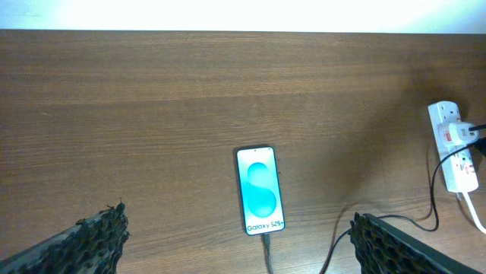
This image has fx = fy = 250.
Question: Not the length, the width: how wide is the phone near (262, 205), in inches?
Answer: 2.9

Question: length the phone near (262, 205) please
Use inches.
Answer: 6.3

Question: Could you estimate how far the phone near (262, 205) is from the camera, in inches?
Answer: 18.2

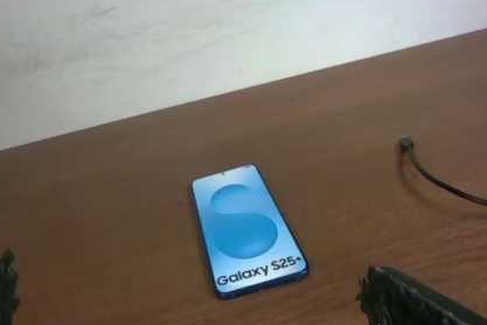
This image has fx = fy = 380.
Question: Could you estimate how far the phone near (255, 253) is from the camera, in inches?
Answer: 12.6

